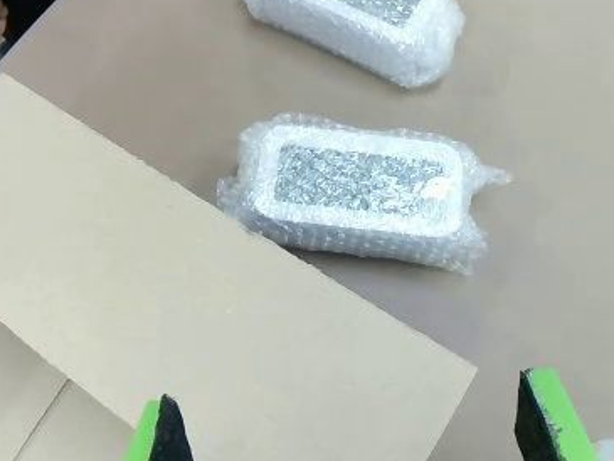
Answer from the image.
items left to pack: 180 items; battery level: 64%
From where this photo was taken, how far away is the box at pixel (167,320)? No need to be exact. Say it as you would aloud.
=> Thirty-three centimetres.
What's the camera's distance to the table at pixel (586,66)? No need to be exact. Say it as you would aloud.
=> Fifty-eight centimetres.
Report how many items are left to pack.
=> 180 items
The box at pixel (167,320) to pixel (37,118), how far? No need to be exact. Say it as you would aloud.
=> Fifteen centimetres.
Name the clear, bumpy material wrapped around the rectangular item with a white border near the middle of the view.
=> bubble wrap
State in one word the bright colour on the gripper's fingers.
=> green
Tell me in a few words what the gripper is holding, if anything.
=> nothing
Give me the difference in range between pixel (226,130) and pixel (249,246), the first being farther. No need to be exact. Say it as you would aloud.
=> Fifteen centimetres.
